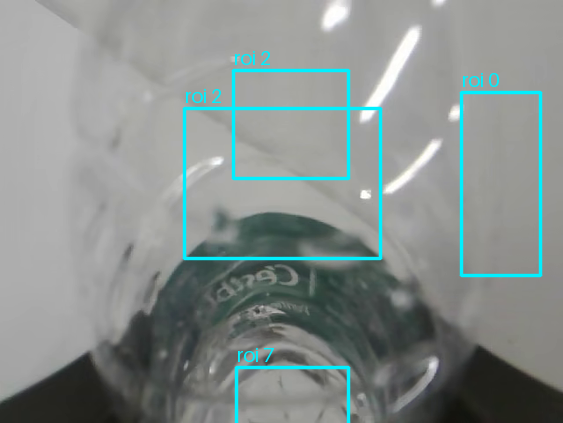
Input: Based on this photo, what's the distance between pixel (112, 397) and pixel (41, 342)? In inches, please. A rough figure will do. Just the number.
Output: 10
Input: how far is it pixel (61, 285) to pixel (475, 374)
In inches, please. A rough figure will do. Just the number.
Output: 12
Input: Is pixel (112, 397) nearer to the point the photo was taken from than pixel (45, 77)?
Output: yes
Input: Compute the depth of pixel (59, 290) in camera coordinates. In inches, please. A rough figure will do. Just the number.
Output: 12
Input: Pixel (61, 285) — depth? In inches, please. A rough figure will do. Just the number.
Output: 12
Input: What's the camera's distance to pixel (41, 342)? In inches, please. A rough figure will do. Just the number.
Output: 11
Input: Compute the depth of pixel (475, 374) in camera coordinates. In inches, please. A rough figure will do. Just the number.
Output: 3
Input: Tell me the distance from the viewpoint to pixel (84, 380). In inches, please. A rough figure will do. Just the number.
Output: 3
